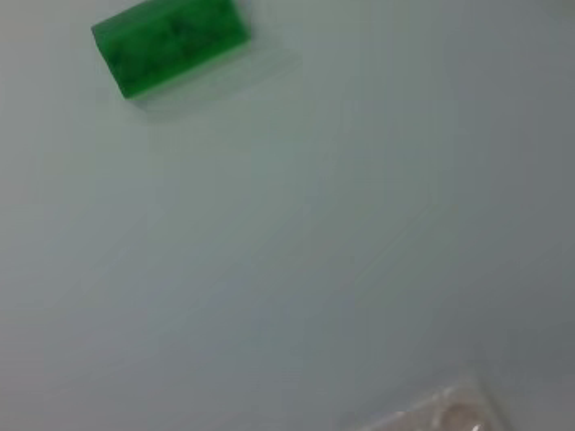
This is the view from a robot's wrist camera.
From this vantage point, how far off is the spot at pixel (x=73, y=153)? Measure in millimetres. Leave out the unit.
219
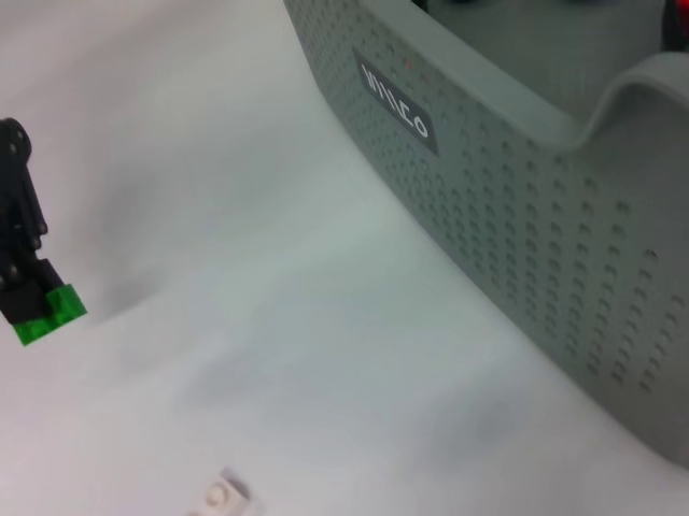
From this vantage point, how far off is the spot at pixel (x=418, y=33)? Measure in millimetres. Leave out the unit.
182
